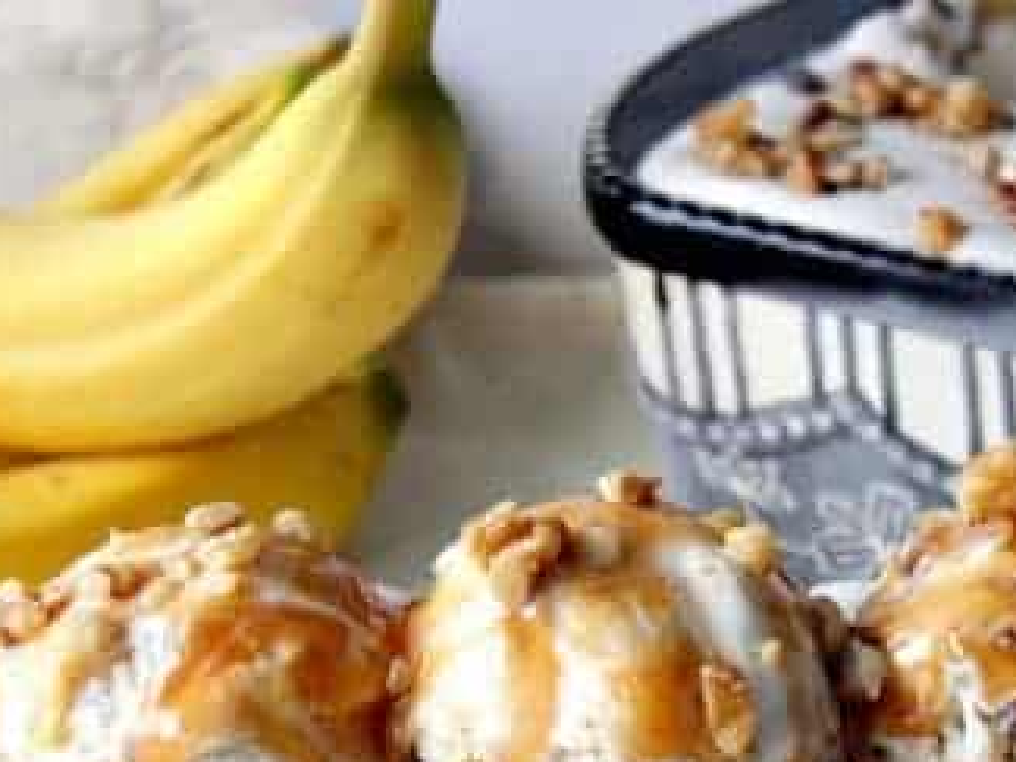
What's the range from the camera to the banana split dessert at (631,719)?
Answer:
Approx. 27.1 inches
What depth would a depth sensor at the camera report for the scoop of ice cream at (616,682)?
Answer:
Approx. 27.2 inches
